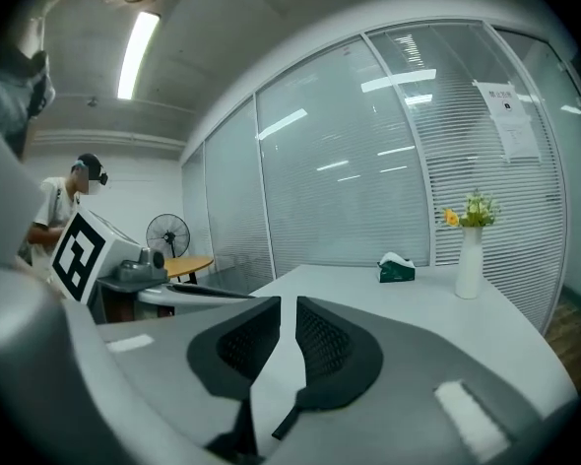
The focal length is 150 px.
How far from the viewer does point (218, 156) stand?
1.508m

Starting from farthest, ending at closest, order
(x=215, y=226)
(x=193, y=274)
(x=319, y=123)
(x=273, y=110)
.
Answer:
(x=215, y=226), (x=193, y=274), (x=273, y=110), (x=319, y=123)

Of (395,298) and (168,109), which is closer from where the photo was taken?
(395,298)

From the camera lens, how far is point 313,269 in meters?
0.897

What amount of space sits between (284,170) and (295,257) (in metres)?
0.638

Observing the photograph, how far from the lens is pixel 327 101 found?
75.7cm

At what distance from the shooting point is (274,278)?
1217 millimetres

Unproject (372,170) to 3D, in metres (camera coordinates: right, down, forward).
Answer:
(0.445, -0.328, 0.704)

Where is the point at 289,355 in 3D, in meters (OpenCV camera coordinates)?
(-0.003, 0.287, 0.295)

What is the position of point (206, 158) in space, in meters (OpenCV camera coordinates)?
(-1.125, -0.982, 1.685)

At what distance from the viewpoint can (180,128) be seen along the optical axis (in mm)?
2229

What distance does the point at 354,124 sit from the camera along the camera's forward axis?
704mm

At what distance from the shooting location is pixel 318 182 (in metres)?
0.894

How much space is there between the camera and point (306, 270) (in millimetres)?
901

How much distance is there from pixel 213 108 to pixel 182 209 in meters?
1.814

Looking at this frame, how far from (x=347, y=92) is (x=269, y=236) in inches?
45.91

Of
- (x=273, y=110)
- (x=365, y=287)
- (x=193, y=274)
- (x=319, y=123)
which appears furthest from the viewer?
(x=193, y=274)

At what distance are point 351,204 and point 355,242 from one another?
22.2 cm

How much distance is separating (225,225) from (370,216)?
1386mm

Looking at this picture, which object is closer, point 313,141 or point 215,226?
point 313,141

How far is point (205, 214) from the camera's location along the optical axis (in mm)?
1817

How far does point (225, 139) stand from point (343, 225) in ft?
5.007
